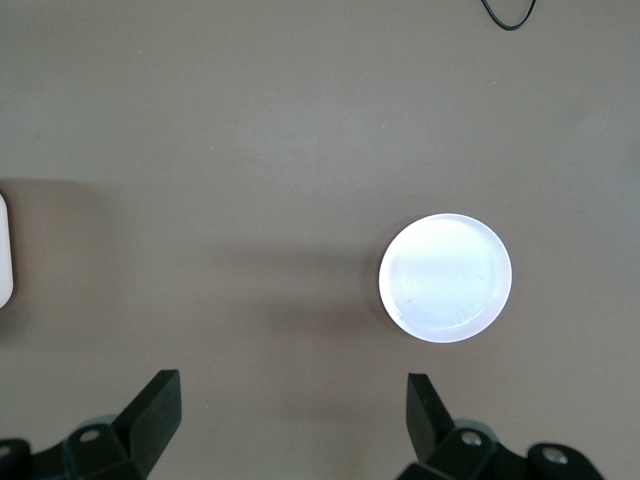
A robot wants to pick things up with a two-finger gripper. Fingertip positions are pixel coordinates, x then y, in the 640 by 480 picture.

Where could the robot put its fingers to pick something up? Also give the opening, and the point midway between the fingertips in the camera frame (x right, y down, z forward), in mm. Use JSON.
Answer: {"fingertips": [[476, 281], [522, 261]], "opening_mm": 70, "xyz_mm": [253, 42, 550]}

